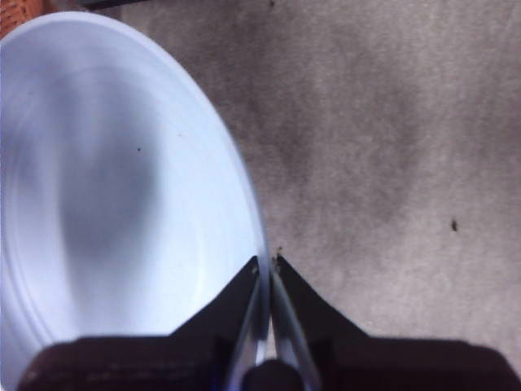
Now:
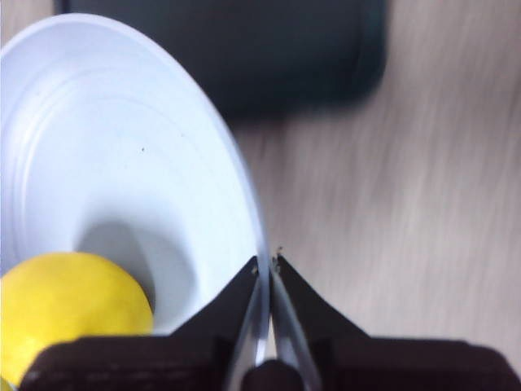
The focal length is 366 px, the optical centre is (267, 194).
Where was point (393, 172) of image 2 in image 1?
[405, 12]
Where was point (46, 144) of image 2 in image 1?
out of view
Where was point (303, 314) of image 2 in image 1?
on the gripper
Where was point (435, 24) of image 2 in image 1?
out of view
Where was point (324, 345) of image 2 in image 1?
on the gripper
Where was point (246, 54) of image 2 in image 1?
out of view
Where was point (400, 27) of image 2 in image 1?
out of view
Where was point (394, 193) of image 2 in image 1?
[404, 35]
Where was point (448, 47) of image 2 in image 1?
out of view
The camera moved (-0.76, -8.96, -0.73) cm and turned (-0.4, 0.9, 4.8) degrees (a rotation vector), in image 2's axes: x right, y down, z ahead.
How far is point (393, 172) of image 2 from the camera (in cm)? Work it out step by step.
Same point in image 1: (405, 12)
Lens distortion: small
Without the rotation = (405, 12) rotated by (0.4, -0.9, -4.8) degrees = (383, -1)
Parallax in y = -1 - 172 = -173 px
Pixels from centre = -1 - 194 = -195 px
Depth = (focal length × move down - pixels from centre × move ahead) / parallax = (366 × (-8.96) - (-195) × (-0.73)) / (-173) = (-3279.36 - 142.35) / (-173) = -3421.71 / (-173) = 19.8 cm
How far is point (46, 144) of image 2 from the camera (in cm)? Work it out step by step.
Same point in image 1: out of view, so can't triangulate
Estimated depth ≈ 19.1 cm
